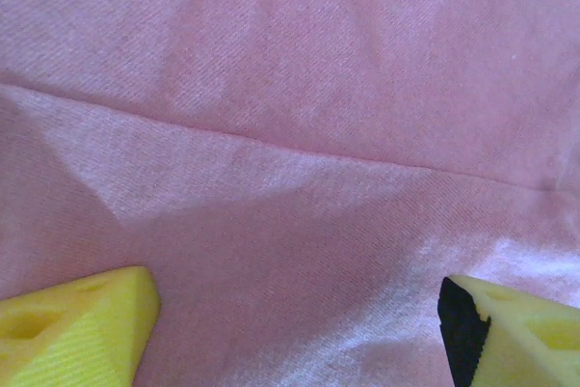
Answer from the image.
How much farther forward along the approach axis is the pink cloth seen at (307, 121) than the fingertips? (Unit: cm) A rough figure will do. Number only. 2
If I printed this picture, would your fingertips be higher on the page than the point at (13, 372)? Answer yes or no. Yes.
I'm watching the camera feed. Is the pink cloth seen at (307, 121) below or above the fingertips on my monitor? Above.
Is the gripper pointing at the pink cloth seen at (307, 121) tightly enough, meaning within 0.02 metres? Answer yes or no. No.
